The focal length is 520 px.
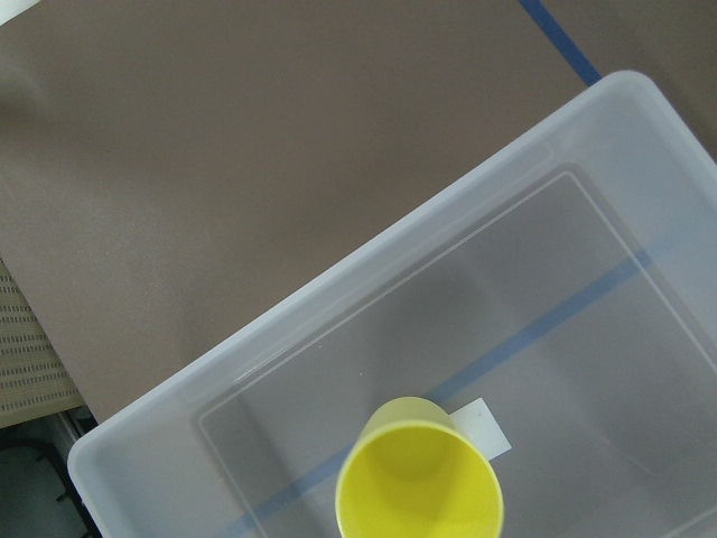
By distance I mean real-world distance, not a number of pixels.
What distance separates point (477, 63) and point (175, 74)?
0.691 feet

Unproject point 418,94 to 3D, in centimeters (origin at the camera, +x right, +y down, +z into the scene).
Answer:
(3.9, -11.6, 34.0)

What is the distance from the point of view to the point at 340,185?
0.346 meters

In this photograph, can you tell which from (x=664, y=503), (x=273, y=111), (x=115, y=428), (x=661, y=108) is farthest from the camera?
(x=273, y=111)

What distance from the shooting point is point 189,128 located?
36.7cm

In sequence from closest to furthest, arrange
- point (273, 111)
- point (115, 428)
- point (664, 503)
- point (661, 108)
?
1. point (661, 108)
2. point (115, 428)
3. point (664, 503)
4. point (273, 111)

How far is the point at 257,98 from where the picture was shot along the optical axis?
360mm

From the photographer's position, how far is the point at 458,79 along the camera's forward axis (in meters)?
0.336

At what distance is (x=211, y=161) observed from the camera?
0.363m

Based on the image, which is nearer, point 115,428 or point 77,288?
point 115,428

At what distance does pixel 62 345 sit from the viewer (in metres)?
0.374

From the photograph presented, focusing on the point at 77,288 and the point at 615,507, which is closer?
the point at 615,507

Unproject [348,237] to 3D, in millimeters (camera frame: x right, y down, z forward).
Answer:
(-7, -23, 343)

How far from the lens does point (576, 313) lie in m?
0.316

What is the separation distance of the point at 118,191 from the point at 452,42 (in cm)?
25.3

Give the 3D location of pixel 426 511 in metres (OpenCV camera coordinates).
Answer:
(0.036, 0.127, 0.276)

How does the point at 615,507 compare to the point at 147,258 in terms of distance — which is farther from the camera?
the point at 147,258

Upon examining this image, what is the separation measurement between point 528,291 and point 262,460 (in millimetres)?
203

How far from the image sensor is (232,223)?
35.8 cm

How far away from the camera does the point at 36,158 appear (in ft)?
1.272

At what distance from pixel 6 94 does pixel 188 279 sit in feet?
0.688

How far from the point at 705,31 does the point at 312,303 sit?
0.943ft

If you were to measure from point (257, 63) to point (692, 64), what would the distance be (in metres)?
0.277
